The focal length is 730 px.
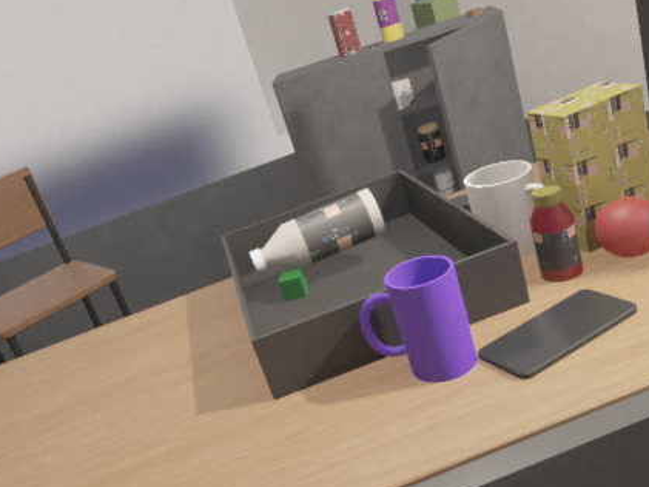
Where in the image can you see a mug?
(426, 319)

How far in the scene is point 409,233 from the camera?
43.11 inches

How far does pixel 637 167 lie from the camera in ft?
2.832

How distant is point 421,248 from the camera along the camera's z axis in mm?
1027

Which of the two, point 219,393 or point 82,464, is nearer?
point 82,464

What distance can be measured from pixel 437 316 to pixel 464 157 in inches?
49.57

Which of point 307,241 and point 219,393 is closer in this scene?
point 219,393

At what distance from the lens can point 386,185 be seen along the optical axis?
115.2 cm

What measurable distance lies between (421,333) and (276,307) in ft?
1.099

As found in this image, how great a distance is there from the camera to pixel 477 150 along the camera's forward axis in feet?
6.299

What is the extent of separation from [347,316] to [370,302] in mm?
53

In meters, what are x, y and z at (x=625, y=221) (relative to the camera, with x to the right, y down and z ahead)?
(0.323, -0.024, 0.798)

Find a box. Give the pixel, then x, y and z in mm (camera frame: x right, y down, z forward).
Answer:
(595, 151), at (305, -103, 839)

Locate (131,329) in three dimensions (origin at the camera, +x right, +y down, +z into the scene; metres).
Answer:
(-0.291, 0.129, 1.089)

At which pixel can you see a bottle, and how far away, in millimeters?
[322,233], 979 millimeters

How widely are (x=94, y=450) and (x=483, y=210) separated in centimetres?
53.7

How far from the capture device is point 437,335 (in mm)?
695

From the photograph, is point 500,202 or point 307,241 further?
point 307,241

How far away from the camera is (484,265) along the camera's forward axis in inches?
30.78

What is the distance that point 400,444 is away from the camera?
643 mm
